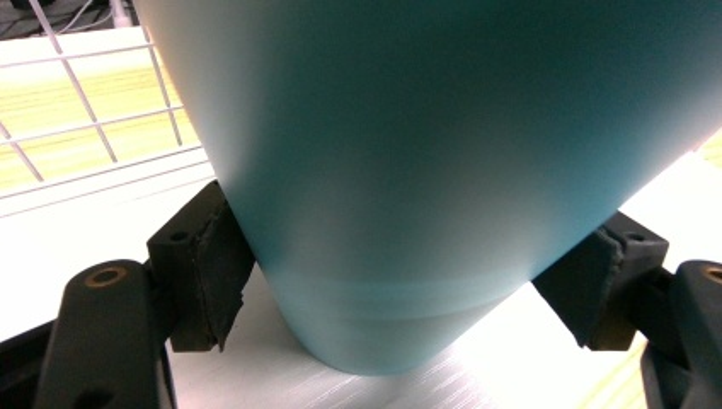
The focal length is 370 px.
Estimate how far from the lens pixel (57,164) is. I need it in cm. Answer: I'd estimate 18.3 centimeters.
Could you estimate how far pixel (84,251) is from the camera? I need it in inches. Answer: Maybe 6.1 inches.
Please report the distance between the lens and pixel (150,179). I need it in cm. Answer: Approximately 18.3 centimeters.
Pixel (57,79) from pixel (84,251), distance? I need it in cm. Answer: It comes to 14.2 centimeters.
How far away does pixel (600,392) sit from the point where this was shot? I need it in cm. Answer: 14.2 centimeters or so.
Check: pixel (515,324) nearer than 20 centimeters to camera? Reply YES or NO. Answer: YES.
